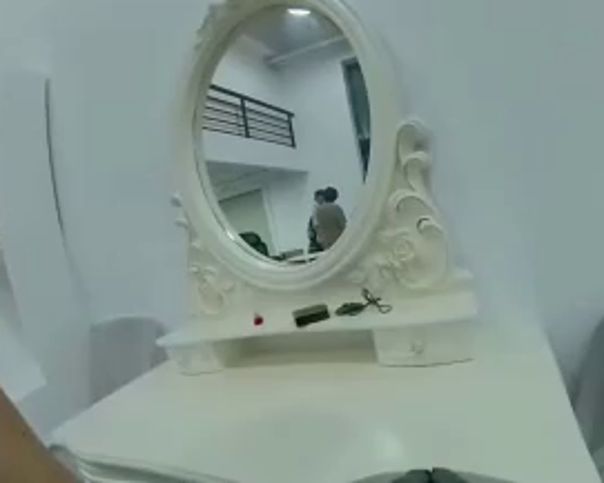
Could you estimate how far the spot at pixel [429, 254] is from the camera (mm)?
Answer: 589 millimetres
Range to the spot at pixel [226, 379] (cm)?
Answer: 71.1 centimetres
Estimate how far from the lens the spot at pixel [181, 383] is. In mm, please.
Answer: 764 millimetres
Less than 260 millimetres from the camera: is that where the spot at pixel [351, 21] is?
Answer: nope
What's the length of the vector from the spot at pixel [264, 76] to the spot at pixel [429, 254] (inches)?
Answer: 21.2 inches
